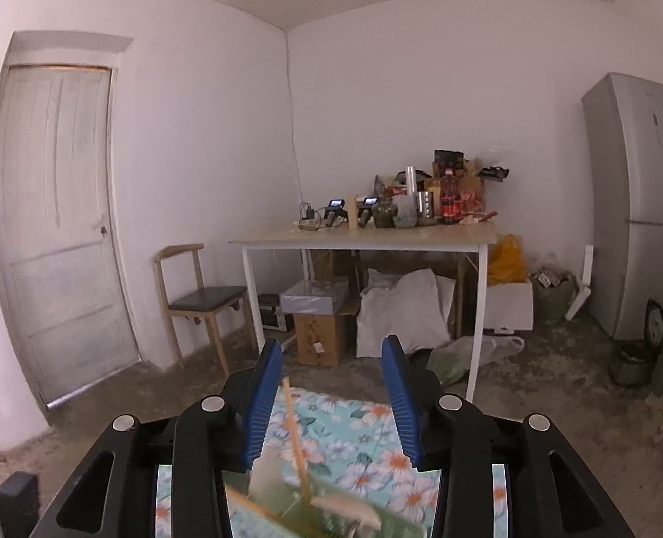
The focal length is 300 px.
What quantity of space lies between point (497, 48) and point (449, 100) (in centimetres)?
65.5

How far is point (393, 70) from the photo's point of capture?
2051 millimetres

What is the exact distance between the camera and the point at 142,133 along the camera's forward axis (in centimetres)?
146.8

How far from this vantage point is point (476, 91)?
1.791m

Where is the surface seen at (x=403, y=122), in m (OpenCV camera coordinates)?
(0.558, -1.138, 2.114)

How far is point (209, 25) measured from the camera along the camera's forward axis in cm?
167.3

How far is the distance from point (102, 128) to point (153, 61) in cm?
57.0

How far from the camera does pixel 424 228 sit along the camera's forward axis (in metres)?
1.300

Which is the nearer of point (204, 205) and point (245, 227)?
point (204, 205)

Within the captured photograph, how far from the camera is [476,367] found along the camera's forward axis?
1049mm

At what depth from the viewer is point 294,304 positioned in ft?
5.121

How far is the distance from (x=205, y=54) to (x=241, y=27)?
0.561m

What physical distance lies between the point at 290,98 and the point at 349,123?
2.402ft

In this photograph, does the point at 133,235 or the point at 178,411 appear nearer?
the point at 178,411

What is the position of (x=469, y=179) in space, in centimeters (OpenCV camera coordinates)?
(87.8, -57.5, 174.6)

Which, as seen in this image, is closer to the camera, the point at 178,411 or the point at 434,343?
the point at 178,411

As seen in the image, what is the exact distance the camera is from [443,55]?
183.2 cm
